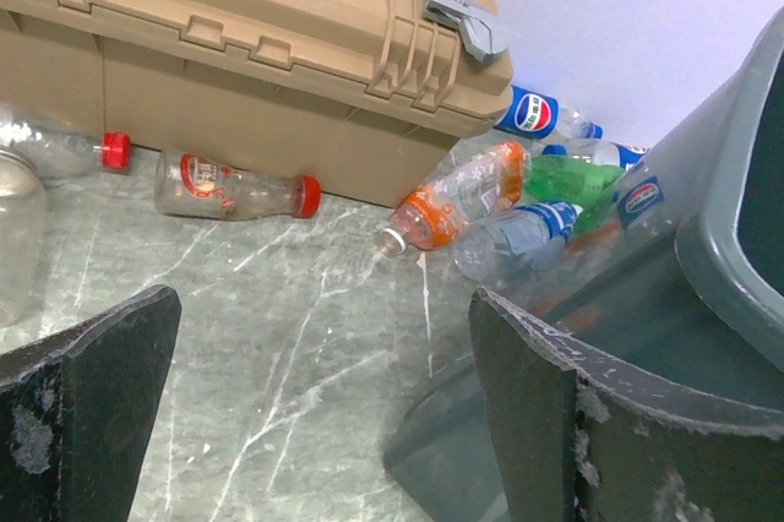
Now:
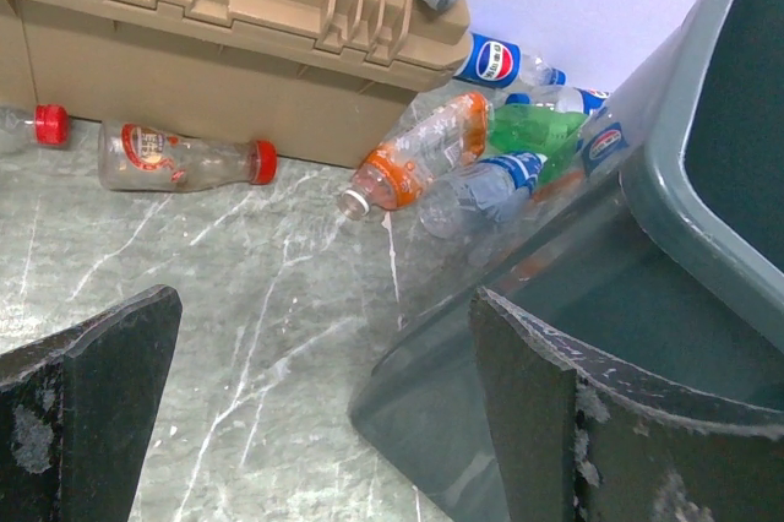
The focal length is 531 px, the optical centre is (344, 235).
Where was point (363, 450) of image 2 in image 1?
[388, 484]
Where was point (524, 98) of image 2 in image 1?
[561, 150]
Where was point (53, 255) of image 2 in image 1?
[106, 271]
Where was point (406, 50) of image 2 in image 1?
[451, 99]
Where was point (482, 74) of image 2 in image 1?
[520, 124]
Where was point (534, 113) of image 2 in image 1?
[570, 164]
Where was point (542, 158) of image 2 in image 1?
[577, 209]
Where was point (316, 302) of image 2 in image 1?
[350, 334]
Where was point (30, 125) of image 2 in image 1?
[97, 150]
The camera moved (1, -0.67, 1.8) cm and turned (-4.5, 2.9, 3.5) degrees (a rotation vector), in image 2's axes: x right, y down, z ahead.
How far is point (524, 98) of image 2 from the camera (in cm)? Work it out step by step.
In image 1: (561, 150)
Lens distortion: small
Without the rotation = (561, 150) rotated by (4.5, -2.9, -3.5) degrees = (527, 96)
Parallax in x = 527 − 524 = 3 px, too small to triangulate
Estimated depth ≈ 66.7 cm
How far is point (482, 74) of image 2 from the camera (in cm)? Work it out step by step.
In image 1: (520, 124)
Lens distortion: small
Without the rotation = (520, 124) rotated by (4.5, -2.9, -3.5) degrees = (486, 72)
Parallax in x = 486 − 482 = 4 px, too small to triangulate
Estimated depth ≈ 67.5 cm
